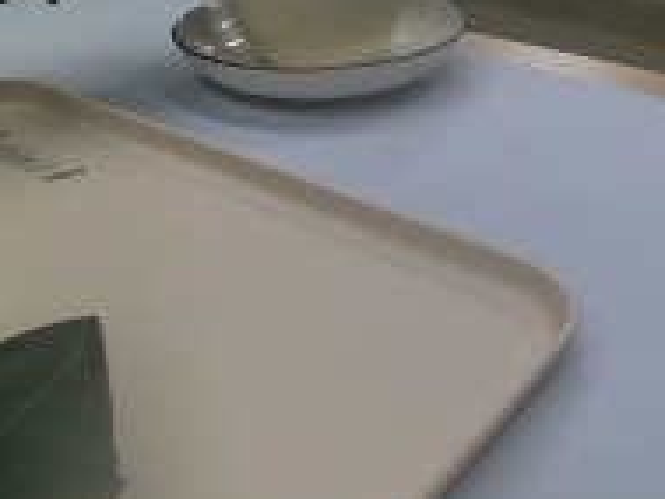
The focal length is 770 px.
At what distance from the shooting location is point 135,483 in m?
0.219

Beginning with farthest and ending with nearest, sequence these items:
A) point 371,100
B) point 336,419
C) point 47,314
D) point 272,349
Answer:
point 371,100
point 47,314
point 272,349
point 336,419

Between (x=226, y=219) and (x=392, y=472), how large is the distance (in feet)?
0.505

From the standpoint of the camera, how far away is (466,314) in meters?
0.272

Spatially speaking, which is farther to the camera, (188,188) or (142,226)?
(188,188)

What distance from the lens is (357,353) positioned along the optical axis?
0.847ft

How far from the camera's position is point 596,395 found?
238mm

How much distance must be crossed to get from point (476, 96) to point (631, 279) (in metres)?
0.189

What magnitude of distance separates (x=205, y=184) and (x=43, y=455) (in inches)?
11.38

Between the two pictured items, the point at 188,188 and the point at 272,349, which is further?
the point at 188,188

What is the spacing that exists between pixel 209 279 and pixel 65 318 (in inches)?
2.08

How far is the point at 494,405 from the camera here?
0.768 feet

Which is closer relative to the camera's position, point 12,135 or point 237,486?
point 237,486

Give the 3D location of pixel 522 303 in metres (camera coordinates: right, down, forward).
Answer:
(0.069, 0.020, 0.271)

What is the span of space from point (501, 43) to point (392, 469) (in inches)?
17.66

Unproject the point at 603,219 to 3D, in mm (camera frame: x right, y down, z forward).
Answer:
(118, -13, 326)

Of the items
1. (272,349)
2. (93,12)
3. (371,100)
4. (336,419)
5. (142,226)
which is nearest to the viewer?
(336,419)

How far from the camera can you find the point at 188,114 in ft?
1.467

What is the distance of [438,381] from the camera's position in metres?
0.245

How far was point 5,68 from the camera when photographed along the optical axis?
20.70 inches

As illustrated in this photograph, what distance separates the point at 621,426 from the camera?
0.226m

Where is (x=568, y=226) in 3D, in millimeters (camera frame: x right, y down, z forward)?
(102, -10, 324)

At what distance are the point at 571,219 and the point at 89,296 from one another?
0.655ft
